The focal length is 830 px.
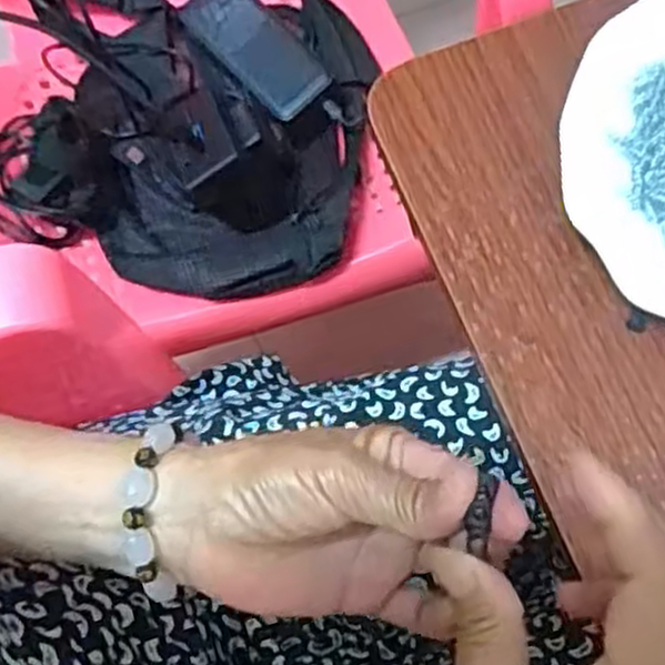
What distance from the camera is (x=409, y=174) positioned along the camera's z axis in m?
0.410

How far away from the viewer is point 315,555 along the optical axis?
12.11 inches

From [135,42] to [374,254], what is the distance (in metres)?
0.261

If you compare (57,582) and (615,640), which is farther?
(57,582)

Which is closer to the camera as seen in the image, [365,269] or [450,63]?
[450,63]

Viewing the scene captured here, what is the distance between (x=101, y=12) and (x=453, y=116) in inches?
15.97

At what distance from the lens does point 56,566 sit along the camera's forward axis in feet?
1.260

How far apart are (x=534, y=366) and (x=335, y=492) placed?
0.459 feet

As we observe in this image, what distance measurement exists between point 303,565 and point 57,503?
9.3 cm

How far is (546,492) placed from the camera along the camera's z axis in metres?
0.356

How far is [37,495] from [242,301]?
33.3 centimetres

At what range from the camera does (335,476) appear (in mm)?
276

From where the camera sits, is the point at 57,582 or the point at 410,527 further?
the point at 57,582

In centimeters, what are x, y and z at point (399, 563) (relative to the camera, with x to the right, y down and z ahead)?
(2.6, 9.0, 31.3)

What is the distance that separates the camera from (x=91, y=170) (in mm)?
642

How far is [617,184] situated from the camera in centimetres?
38.5

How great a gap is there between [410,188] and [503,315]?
79 mm

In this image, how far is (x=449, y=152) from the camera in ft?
1.353

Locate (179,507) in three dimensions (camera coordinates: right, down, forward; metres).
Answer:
(-0.053, 0.062, 0.292)

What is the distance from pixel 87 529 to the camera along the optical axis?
12.19 inches

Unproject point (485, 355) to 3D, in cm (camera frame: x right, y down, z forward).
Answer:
(7.1, 1.1, 37.6)

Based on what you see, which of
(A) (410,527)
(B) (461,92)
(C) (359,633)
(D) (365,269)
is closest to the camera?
(A) (410,527)

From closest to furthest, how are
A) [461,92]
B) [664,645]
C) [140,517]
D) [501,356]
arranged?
[664,645] < [140,517] < [501,356] < [461,92]
